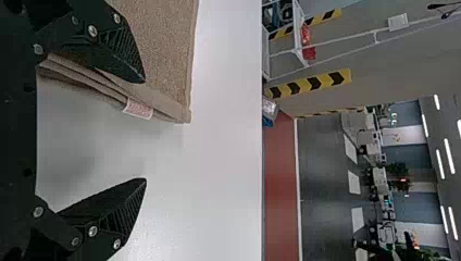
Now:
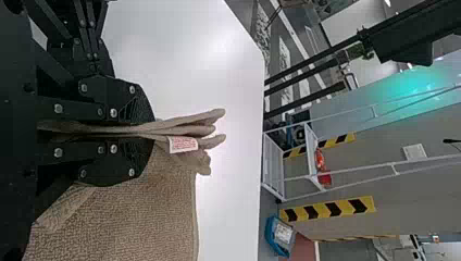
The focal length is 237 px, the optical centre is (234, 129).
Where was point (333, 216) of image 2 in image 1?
[313, 90]
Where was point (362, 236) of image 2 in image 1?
[335, 109]
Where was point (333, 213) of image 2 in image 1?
[313, 87]
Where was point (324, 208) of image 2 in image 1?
[306, 82]
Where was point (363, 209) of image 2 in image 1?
[340, 80]
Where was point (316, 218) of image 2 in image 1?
[298, 92]
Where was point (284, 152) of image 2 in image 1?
[270, 34]
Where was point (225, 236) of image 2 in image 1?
[238, 10]
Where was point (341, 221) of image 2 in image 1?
[320, 94]
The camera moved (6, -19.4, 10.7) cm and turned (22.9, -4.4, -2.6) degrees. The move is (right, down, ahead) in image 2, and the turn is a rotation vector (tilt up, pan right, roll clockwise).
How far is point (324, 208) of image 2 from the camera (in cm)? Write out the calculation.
Match in image 1: (306, 82)
Lens distortion: small
With the camera's turn undone = (306, 82) rotated by (-22.9, 4.4, 2.6) degrees = (327, 182)
Disparity in y = 182 − 208 = -26 px
Pixels from centre = 182 − 129 = 53 px
Depth = (focal length × move down − pixels from centre × move ahead) / disparity = (237 × (-19.4) − 53 × 10.7) / (-26) = (-4597.8 − 567.1) / (-26) = -5164.9 / (-26) = 198.6 cm
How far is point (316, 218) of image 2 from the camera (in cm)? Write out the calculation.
Match in image 1: (298, 92)
Lens distortion: small
With the camera's turn undone = (298, 92) rotated by (-22.9, 4.4, 2.6) degrees = (319, 192)
Disparity in y = 192 − 218 = -26 px
Pixels from centre = 192 − 129 = 63 px
Depth = (focal length × move down − pixels from centre × move ahead) / disparity = (237 × (-19.4) − 63 × 10.7) / (-26) = (-4597.8 − 674.1) / (-26) = -5271.9 / (-26) = 202.8 cm
